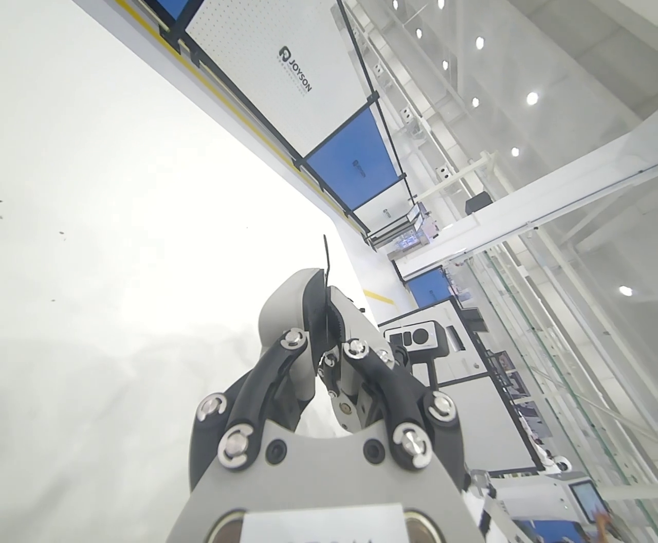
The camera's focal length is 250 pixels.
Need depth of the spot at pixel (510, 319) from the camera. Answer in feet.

15.1

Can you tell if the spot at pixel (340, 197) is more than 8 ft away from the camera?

Yes.

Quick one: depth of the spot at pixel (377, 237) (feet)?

13.4

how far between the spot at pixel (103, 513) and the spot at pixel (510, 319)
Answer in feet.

19.5

